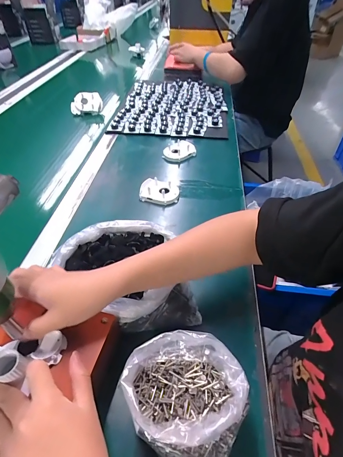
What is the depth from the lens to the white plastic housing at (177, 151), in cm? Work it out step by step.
Edge pixels: (163, 158), (193, 144)
Actual size across the line of sight ≈ 8.7 cm
Size in the image = √((193 − 163)² + (158 − 144)²) = 33 px
Focal length ≈ 270 px
Depth = focal length × actual size ÷ size in the image = 270 × 8.7 ÷ 33 = 71.2 cm
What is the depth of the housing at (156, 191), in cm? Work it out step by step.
Edge pixels: (140, 187), (179, 195)
Actual size across the line of sight ≈ 8.8 cm
Size in the image = √((179 − 140)² + (195 − 187)²) = 40 px
Depth = focal length × actual size ÷ size in the image = 270 × 8.8 ÷ 40 = 59.4 cm
